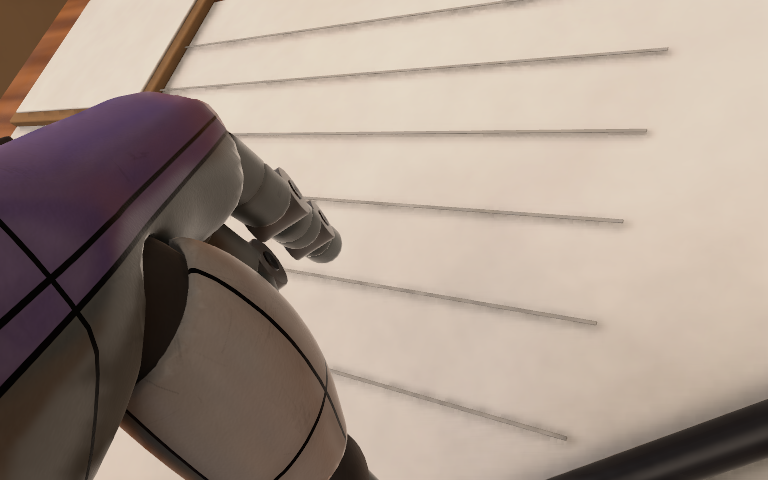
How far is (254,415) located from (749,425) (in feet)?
0.55

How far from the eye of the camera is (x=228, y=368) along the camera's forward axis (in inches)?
3.45

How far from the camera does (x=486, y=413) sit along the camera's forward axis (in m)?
0.25

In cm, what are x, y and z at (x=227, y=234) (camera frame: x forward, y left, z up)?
(16.4, 4.0, 0.1)

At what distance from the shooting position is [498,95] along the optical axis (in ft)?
1.09

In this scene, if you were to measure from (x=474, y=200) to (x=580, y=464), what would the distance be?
0.426 ft

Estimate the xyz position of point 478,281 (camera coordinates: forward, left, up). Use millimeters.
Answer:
(283, -42, -18)

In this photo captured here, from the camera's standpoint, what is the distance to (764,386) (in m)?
0.21

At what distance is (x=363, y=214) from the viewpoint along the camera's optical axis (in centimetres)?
33.9

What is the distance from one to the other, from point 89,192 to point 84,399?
2.7 centimetres

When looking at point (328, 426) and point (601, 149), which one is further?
point (601, 149)

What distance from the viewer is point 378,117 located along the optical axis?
37.1cm

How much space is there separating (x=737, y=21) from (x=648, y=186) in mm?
89

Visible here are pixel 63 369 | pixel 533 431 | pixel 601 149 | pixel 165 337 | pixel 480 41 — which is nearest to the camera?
pixel 63 369

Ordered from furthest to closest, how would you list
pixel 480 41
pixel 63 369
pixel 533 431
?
pixel 480 41 > pixel 533 431 > pixel 63 369

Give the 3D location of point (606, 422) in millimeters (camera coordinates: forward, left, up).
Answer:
(227, -79, -65)

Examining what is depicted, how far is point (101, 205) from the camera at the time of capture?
8.0 cm

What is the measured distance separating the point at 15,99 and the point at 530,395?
0.68 m

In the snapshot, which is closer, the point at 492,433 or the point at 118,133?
the point at 118,133

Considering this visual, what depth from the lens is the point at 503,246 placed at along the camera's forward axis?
28.5cm

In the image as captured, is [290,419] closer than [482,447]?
Yes

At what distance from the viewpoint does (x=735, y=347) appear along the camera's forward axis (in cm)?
21.8

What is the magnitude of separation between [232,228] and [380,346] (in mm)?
145
